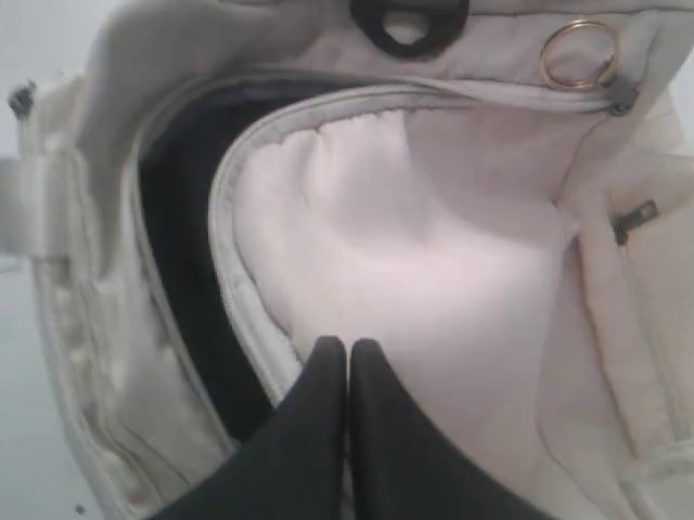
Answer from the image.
What margin of depth does the spot at 682,87 have over the spot at 310,451?
Options: 32.8 cm | 16.6 cm | 8.4 cm
32.8 cm
Say the depth of the spot at 311,493.
Options: 1.5 cm | 13.0 cm | 3.1 cm | 6.4 cm
6.4 cm
Depth reading at the spot at 25,306?
Options: 50.8 cm | 31.2 cm | 134.8 cm | 82.8 cm
31.2 cm
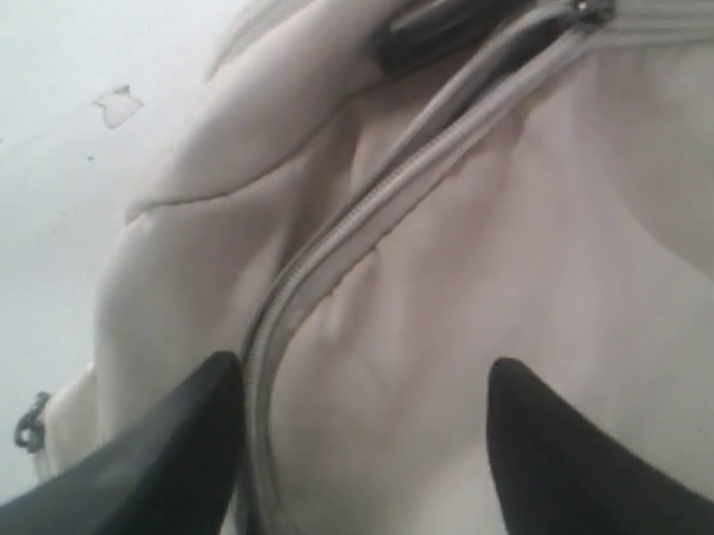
What margin of depth does the spot at 498,425 have over the spot at 552,481?
Options: 1.3 cm | 2.4 cm
2.4 cm
Say the depth of the spot at 196,448.
Options: 4.3 cm | 2.0 cm | 19.5 cm | 9.2 cm
9.2 cm
Depth reading at the spot at 180,478?
Options: 8.5 cm | 5.7 cm
8.5 cm
